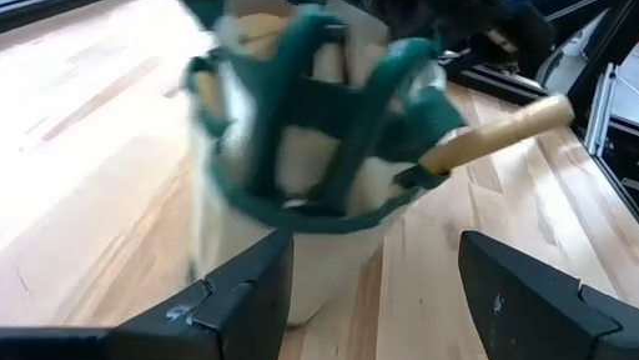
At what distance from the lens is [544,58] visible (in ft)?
1.006

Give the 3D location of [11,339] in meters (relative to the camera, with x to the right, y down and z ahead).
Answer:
(-0.026, 0.014, 0.036)

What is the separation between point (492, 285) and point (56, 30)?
537 mm

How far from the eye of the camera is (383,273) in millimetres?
303

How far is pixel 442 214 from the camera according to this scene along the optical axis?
1.249 feet

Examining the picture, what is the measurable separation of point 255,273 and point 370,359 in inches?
7.66

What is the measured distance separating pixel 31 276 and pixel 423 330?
0.241m

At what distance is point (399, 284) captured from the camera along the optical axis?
0.979 feet

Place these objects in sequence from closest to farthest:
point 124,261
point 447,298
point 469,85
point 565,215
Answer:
point 124,261, point 447,298, point 565,215, point 469,85

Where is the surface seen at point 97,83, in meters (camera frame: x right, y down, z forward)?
(-0.215, -0.094, 0.404)

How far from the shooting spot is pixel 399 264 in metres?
0.315

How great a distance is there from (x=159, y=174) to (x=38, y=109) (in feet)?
0.408

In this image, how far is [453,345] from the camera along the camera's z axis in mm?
267

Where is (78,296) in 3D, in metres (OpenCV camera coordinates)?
(-0.135, 0.065, 0.231)

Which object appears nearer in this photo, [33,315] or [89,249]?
[33,315]

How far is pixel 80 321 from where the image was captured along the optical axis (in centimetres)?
22.0

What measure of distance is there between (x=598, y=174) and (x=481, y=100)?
208mm

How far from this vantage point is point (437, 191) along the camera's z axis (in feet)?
1.347

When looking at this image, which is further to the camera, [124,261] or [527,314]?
[124,261]

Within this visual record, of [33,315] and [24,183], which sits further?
[24,183]

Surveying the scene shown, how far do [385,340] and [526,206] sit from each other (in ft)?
0.869

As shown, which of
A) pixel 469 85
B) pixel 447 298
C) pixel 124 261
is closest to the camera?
pixel 124 261

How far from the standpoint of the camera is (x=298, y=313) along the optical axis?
0.761 feet
